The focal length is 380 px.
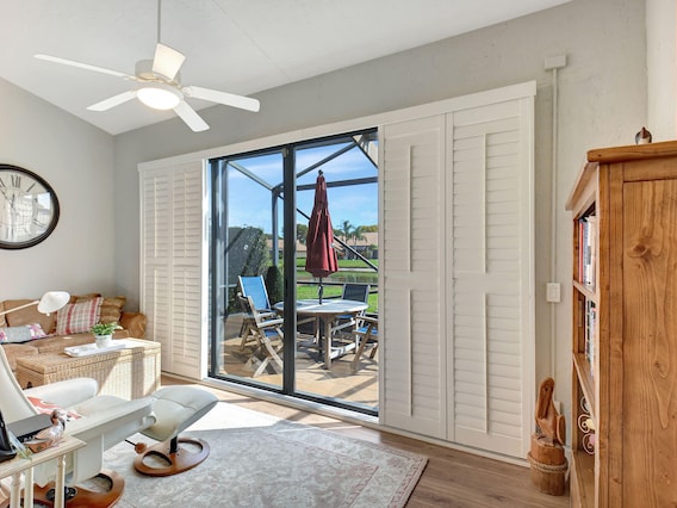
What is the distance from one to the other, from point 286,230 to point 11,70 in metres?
3.08

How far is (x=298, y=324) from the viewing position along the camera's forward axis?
11.2 ft

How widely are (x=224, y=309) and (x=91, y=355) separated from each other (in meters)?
1.24

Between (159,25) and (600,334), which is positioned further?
(159,25)

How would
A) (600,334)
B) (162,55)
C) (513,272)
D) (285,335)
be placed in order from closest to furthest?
(600,334) → (162,55) → (513,272) → (285,335)

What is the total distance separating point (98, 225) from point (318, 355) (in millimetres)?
3250

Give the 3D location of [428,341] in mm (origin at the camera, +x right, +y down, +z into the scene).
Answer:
(620, 603, 2633)

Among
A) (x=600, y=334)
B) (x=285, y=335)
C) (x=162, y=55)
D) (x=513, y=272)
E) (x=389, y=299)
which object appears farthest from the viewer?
(x=285, y=335)

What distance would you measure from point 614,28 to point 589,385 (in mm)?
2051

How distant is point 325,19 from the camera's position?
2.55m

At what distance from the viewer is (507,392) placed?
2370 millimetres

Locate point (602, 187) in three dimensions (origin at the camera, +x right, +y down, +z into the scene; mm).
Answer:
(632, -158, 909)

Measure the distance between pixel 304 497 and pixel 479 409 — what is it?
1.20m

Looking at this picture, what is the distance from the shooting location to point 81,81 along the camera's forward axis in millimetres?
3714

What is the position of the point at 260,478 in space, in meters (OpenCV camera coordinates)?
(-0.44, 1.28, 2.19)

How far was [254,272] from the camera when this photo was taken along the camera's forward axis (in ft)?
12.1

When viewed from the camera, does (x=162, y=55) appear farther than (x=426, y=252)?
No

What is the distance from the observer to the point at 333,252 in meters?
3.24

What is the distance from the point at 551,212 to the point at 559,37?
1061 millimetres

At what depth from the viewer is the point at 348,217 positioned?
10.4 ft

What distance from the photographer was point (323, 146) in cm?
326

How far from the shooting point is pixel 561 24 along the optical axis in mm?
2301
